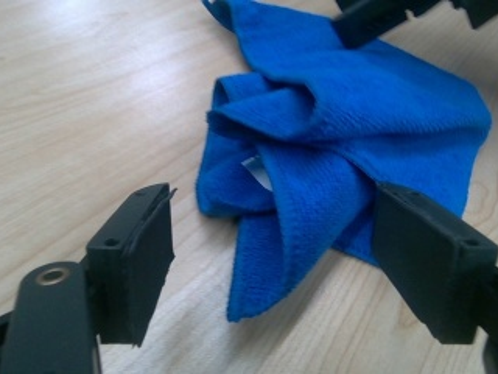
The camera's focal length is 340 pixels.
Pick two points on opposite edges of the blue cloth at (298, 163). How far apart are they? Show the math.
True size ≈ 14.5 cm
Endpoints: (202, 158), (470, 172)
Size in pixels = √((470 − 202)² + (172 − 158)²) = 268 px
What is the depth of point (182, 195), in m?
0.169
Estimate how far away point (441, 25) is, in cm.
29.3
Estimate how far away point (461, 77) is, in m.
0.247
